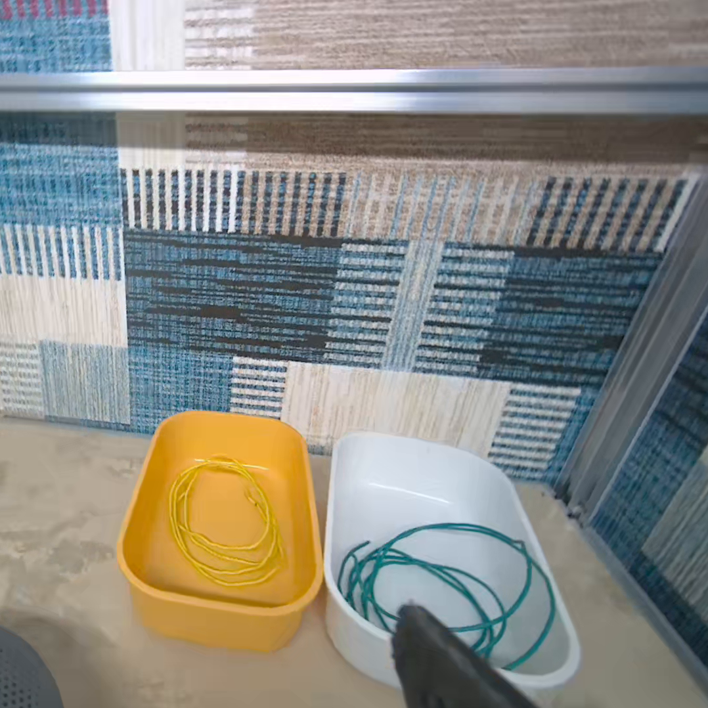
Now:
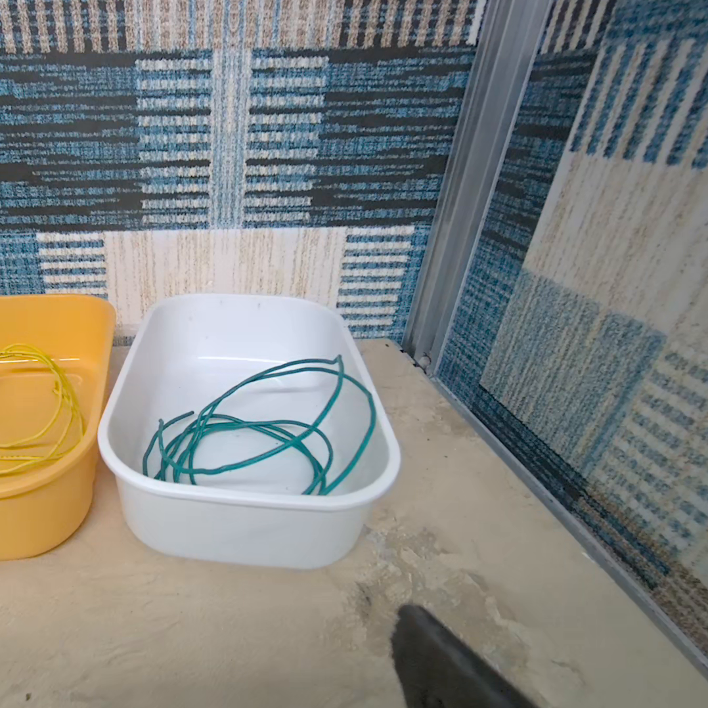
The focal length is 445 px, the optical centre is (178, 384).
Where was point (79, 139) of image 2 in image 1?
[283, 294]
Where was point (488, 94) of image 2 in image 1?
[678, 293]
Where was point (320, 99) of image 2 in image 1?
[501, 282]
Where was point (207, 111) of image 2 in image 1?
[396, 283]
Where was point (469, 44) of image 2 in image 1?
[657, 251]
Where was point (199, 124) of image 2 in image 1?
[387, 291]
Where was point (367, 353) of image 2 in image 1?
[526, 503]
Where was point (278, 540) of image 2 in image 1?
hidden
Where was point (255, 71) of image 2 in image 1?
[444, 258]
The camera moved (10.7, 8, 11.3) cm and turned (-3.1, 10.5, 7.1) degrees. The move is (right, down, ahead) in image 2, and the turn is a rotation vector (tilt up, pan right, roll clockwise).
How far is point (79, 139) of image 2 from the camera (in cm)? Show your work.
In image 1: (283, 294)
Lens distortion: small, but non-square pixels can throw off triangulation
Estimated depth ≈ 42.2 cm
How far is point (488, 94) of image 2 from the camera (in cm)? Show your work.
In image 1: (678, 293)
Lens distortion: small, but non-square pixels can throw off triangulation
Estimated depth ≈ 38.7 cm
